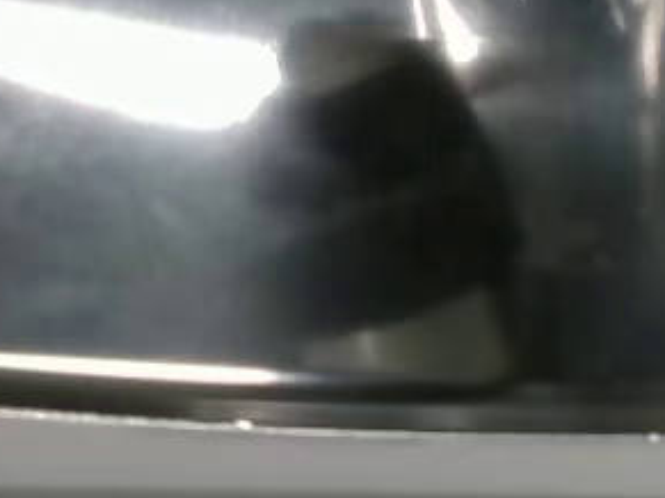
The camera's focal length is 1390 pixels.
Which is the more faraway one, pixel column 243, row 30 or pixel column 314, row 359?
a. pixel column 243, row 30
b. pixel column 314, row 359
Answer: a
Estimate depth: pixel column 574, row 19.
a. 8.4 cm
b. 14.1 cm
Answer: b
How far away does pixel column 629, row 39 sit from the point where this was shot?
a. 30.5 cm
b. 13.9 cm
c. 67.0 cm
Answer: b
